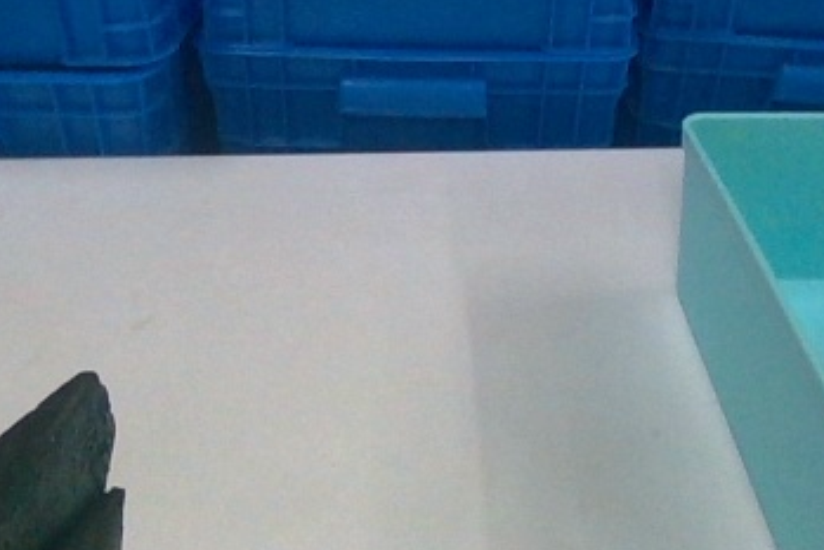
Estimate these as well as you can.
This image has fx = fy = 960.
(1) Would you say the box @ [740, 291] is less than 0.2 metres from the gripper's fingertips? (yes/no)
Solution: No
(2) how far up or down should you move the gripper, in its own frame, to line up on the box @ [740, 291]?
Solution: Down: 0.175 metres
